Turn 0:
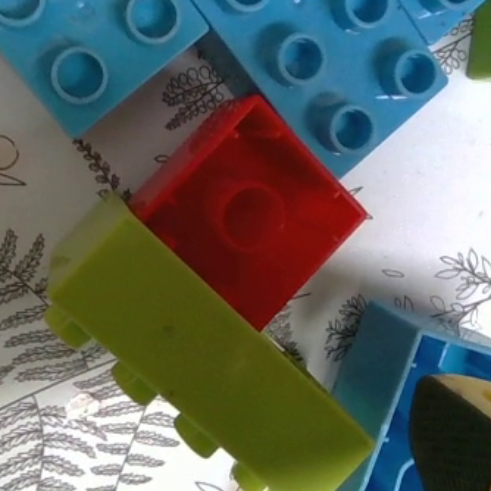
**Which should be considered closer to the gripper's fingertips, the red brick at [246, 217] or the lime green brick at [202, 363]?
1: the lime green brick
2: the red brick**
1: the lime green brick

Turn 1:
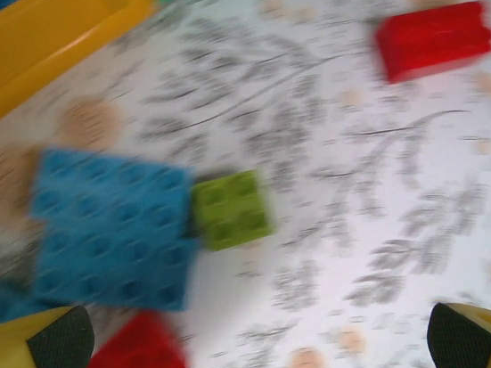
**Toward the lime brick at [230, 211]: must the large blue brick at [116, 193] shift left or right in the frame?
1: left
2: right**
2: right

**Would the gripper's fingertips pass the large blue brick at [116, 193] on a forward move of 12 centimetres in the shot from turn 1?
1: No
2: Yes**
2: Yes

